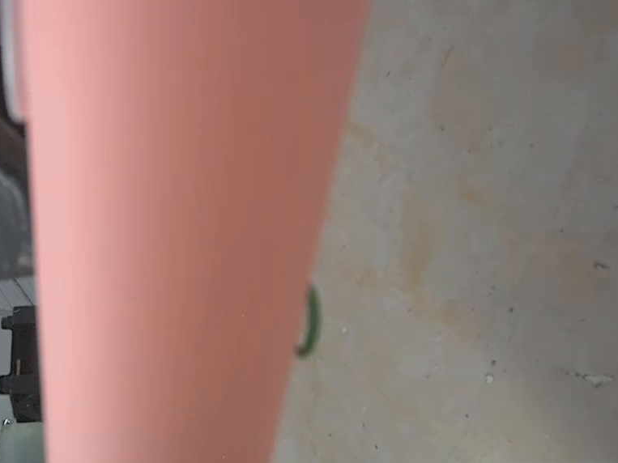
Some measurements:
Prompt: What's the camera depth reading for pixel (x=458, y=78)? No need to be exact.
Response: That's 331 millimeters.

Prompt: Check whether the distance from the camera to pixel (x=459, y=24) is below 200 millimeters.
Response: no

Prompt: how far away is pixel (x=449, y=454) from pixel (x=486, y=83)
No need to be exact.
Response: Roughly 172 millimeters.

